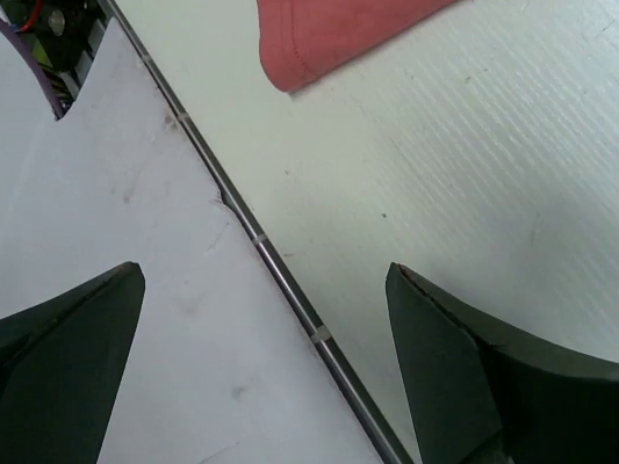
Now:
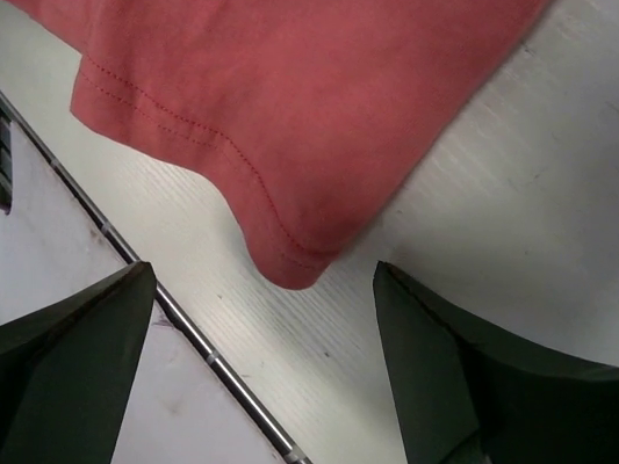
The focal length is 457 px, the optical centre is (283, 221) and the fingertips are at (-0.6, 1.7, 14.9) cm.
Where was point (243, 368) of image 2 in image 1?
[289, 246]
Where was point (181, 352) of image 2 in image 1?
[226, 233]
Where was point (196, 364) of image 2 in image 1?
[240, 245]
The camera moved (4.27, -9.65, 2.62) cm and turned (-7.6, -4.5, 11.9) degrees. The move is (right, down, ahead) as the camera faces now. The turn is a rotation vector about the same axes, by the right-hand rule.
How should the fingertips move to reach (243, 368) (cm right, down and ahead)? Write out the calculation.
In image 1: (289, 246)
Lens distortion: small
Corrected for the turn = (289, 246) rotated by (7.6, 4.5, -11.9) degrees = (324, 180)
Disparity in y = 180 - 368 = -188 px
Pixels from centre = 180 - 221 = -41 px
Depth = (focal length · move down - pixels from centre · move ahead) / disparity = (457 · (-9.65) - (-41) · 2.62) / (-188) = (-4410.05 - (-107.42)) / (-188) = -4302.63 / (-188) = 22.9 cm
Right of the camera = (x - centre x) · depth / focal length = (243 - 283) · 22.9 / 457 = -2.0 cm
Down from the camera = (y - centre y) · depth / focal length = (368 - 221) · 22.9 / 457 = 7.4 cm
Offset = (right, down, depth) - fingertips = (-2.0, 7.4, 22.9) - (-0.6, 1.7, 14.9) = (-1.4, 5.7, 8.0) cm
Between the fingers? no
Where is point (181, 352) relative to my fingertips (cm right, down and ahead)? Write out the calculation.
In image 1: (226, 233)
Lens distortion: small
Corrected for the turn = (226, 233) rotated by (7.6, 4.5, -11.9) degrees = (259, 181)
Disparity in y = 181 - 352 = -171 px
Pixels from centre = 181 - 221 = -40 px
Depth = (focal length · move down - pixels from centre · move ahead) / disparity = (457 · (-9.65) - (-40) · 2.62) / (-171) = (-4410.05 - (-104.8)) / (-171) = -4305.25 / (-171) = 25.2 cm
Right of the camera = (x - centre x) · depth / focal length = (181 - 283) · 25.2 / 457 = -5.6 cm
Down from the camera = (y - centre y) · depth / focal length = (352 - 221) · 25.2 / 457 = 7.2 cm
Offset = (right, down, depth) - fingertips = (-5.6, 7.2, 25.2) - (-0.6, 1.7, 14.9) = (-5.0, 5.5, 10.3) cm
Between the fingers? no
